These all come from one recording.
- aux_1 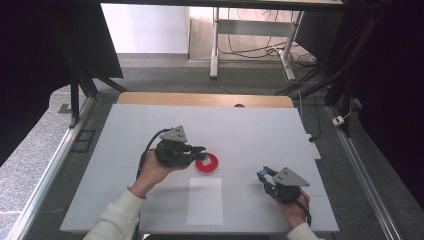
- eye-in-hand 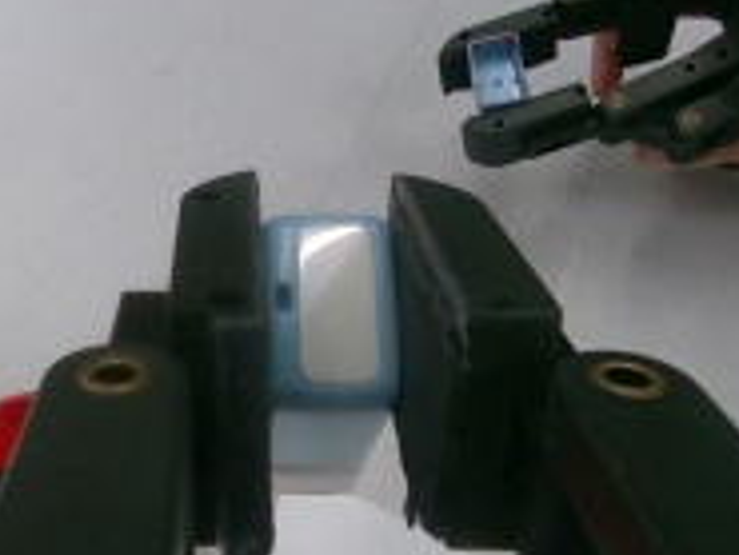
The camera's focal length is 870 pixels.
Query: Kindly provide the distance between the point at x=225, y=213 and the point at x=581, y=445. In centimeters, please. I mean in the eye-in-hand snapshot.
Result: 5.2
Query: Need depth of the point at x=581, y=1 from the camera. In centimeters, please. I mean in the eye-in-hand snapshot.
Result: 30.7
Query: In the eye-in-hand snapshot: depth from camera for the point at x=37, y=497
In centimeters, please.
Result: 6.1
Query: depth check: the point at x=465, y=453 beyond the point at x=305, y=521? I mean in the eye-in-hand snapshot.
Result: no
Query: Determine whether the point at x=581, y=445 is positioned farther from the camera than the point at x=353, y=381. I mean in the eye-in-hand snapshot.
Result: no
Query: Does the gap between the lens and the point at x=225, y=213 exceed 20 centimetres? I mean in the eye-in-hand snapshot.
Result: no
